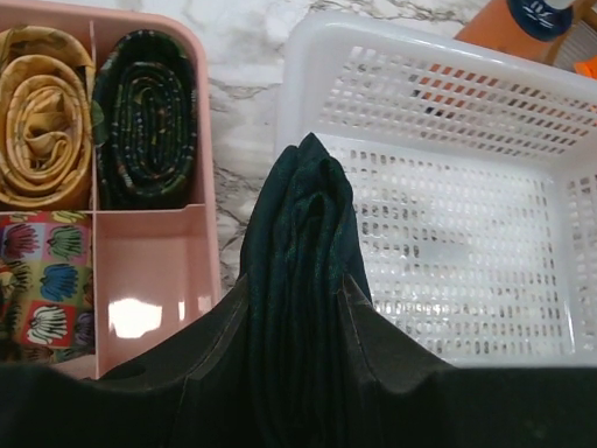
estimated depth of the surface at [159, 182] (centimeters)	28.2
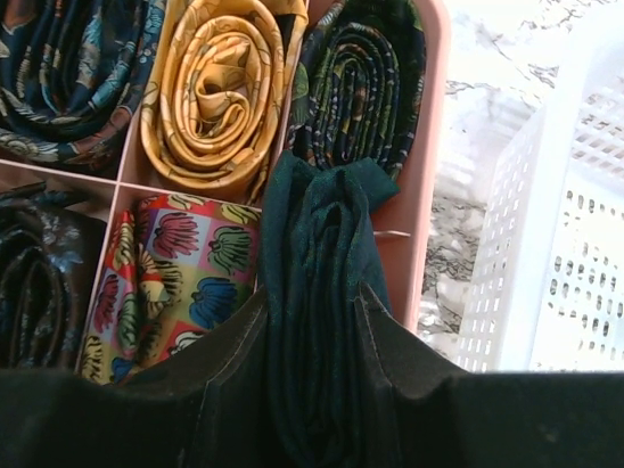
estimated depth of the surface at [343, 346] (centimeters)	12.2
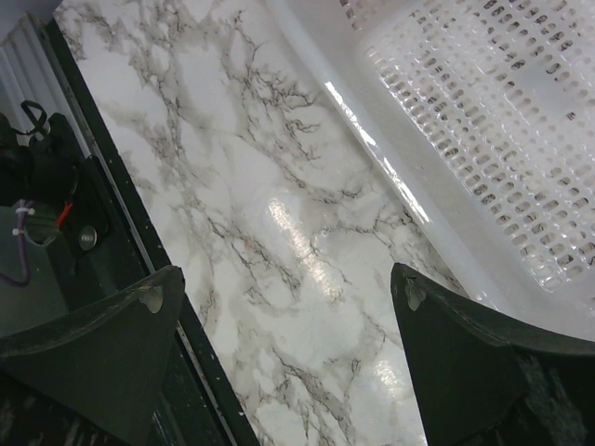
estimated depth of the surface at [522, 45] (centimeters)	29.1
